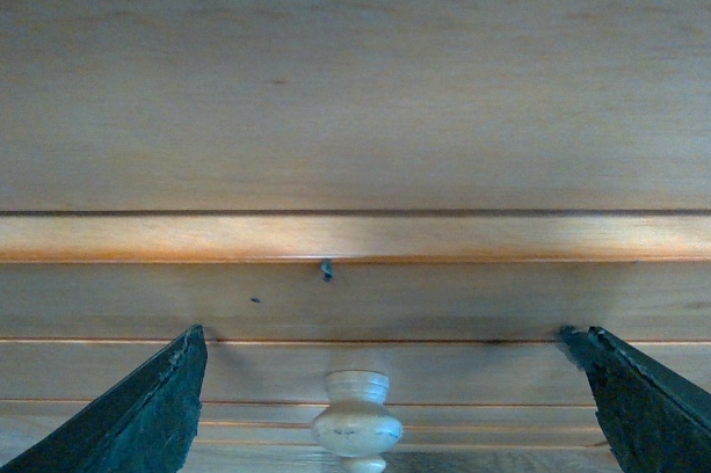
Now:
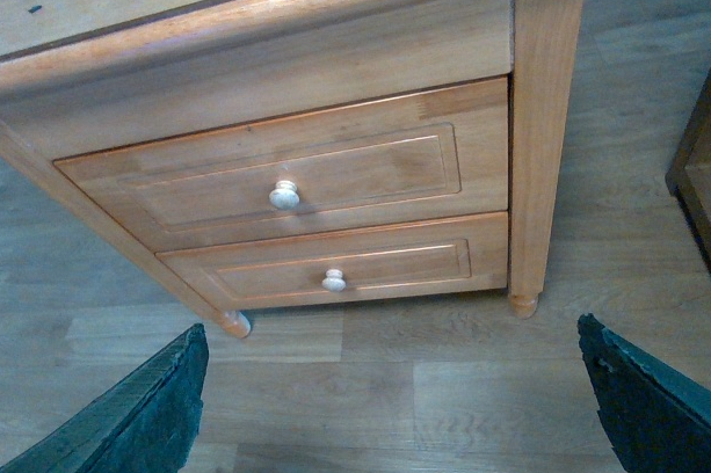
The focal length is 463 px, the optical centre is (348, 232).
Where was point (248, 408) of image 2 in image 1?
out of view
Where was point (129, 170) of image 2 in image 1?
out of view
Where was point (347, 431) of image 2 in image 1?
out of view
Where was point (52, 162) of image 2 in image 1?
out of view
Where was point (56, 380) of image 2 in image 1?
out of view
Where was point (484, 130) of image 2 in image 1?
out of view
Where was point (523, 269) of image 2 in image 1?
hidden
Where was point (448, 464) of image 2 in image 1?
out of view
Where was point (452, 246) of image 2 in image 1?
hidden
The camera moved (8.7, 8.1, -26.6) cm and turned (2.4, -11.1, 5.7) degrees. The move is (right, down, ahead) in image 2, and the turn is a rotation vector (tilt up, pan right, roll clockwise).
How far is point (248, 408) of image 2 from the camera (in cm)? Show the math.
In image 1: out of view, so can't triangulate
Depth ~ 65.0 cm
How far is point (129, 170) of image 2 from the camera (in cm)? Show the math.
In image 1: out of view, so can't triangulate
Depth ~ 39.3 cm
